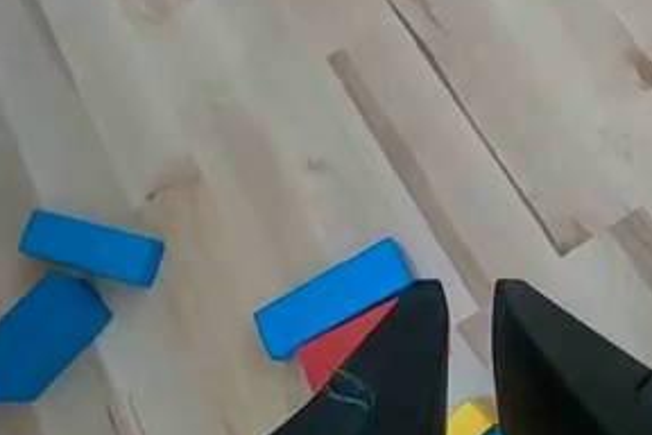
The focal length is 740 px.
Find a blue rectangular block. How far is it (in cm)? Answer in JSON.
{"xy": [367, 277], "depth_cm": 33.8}
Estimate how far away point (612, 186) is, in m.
0.339
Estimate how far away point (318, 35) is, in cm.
39.5
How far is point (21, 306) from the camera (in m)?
0.360
